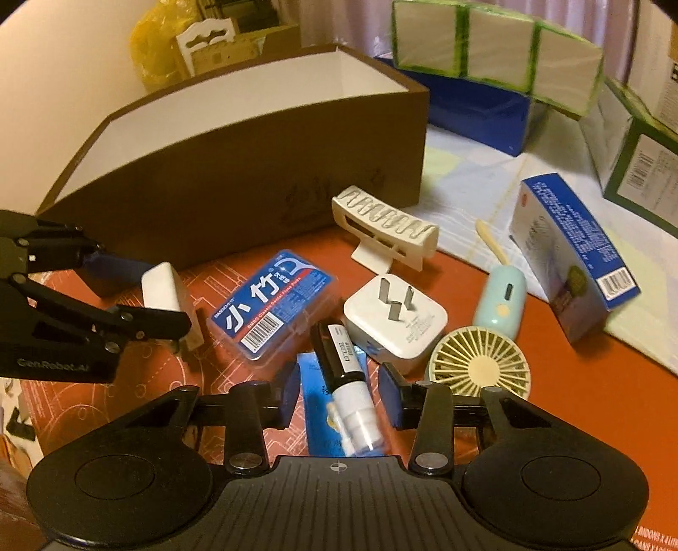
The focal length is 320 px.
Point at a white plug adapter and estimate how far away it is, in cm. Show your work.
Location: (394, 322)
Edge pixels: (370, 356), (415, 288)
Size in the image = sqrt((415 - 370)**2 + (356 - 288)**2) = 82 px
Physical size ~ 5.1 cm
Depth = focal length * physical size / size in the image = 320 * 5.1 / 82 = 19.9 cm
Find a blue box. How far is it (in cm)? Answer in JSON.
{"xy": [490, 115], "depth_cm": 31.1}
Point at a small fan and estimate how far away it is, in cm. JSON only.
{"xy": [471, 358], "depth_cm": 16.4}
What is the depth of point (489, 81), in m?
0.273
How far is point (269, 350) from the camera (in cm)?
18.6
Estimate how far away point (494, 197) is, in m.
0.286
